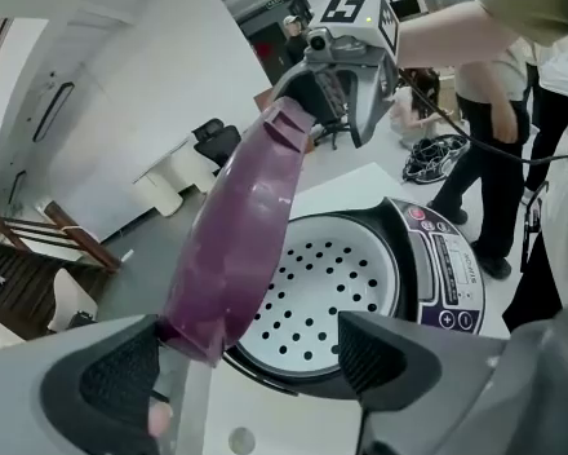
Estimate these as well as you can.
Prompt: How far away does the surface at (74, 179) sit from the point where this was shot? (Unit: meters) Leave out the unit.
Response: 2.171

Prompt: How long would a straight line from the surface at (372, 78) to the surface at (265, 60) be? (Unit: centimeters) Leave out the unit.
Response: 565.3

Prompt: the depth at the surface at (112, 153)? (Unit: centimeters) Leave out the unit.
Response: 216.1

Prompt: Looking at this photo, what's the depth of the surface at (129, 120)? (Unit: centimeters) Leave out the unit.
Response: 195.8

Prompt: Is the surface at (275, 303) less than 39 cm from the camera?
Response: Yes

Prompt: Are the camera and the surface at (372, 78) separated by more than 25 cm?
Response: No

